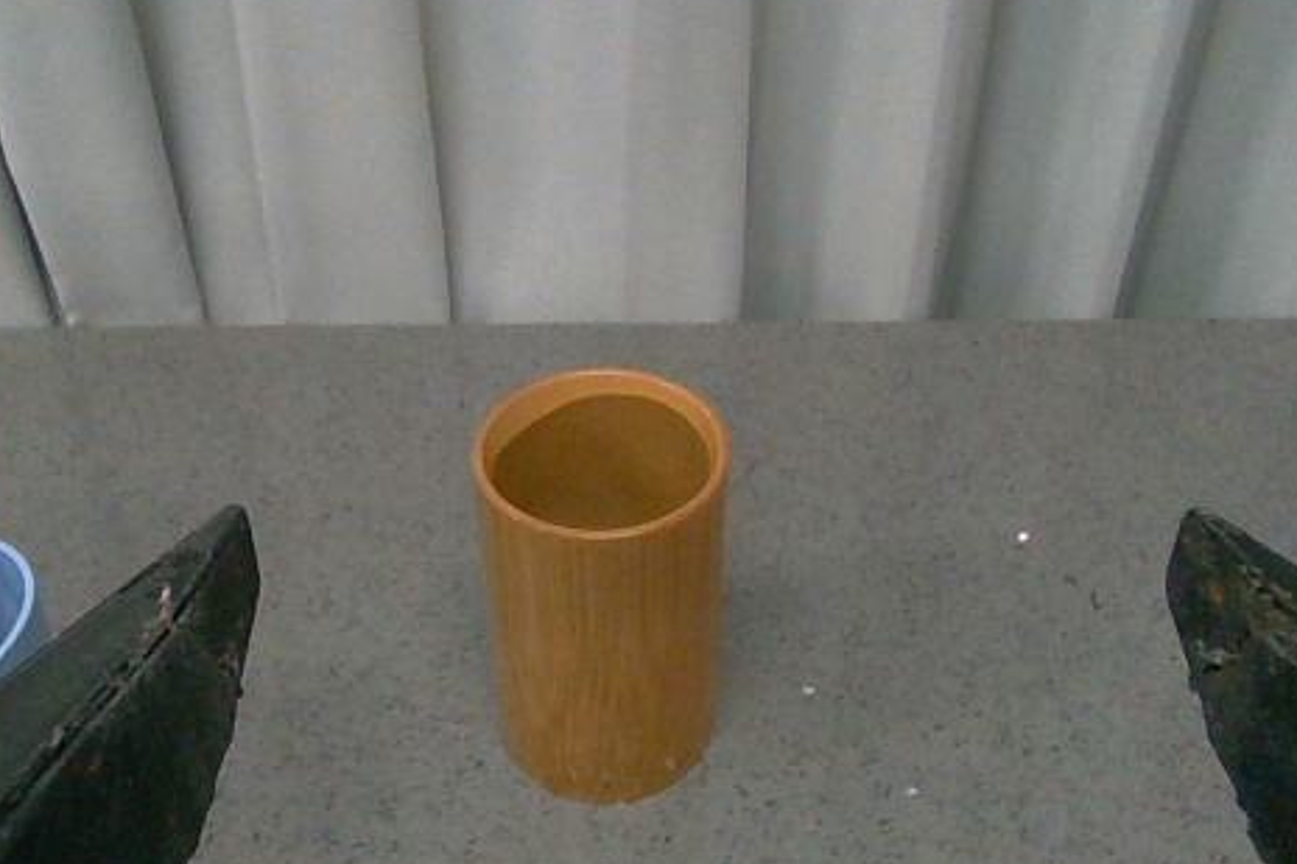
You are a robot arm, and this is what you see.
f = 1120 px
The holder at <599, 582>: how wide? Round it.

Probably around 8 cm.

